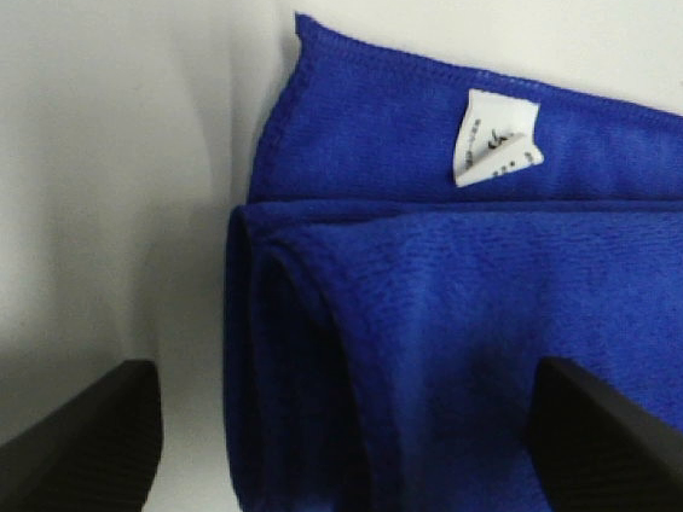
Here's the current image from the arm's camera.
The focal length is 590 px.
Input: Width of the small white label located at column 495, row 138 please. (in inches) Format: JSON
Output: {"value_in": 0.8}
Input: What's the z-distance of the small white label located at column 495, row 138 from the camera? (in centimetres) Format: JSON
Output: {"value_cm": 16.6}
